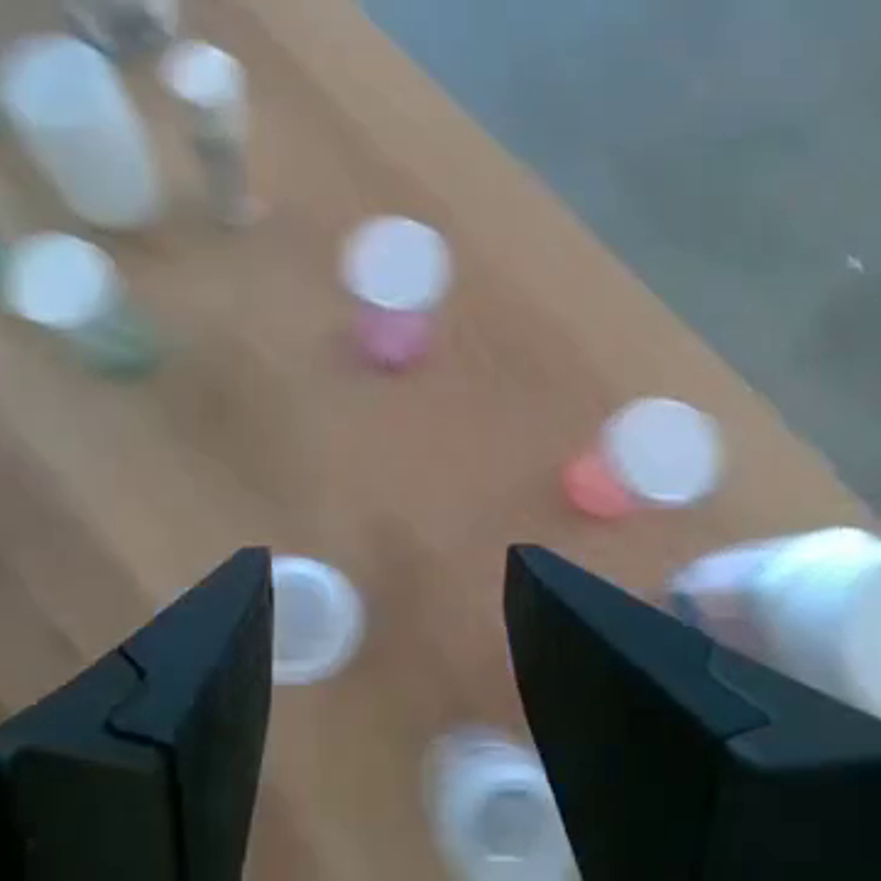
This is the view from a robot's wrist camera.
Taking the white cap at (395, 248) as reference, the tall white bottle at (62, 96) appears on the left side in the photo.
Considering only the image's vertical axis, the way the white cap at (395, 248) lies from the tall white bottle is down.
